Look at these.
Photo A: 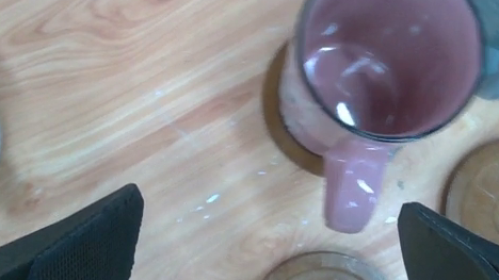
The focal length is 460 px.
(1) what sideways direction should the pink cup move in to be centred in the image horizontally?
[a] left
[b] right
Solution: a
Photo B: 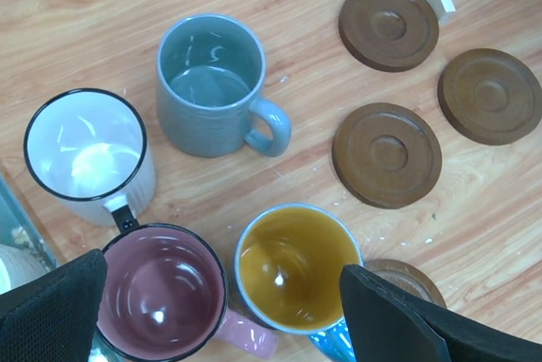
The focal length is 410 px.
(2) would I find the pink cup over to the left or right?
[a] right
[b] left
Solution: b
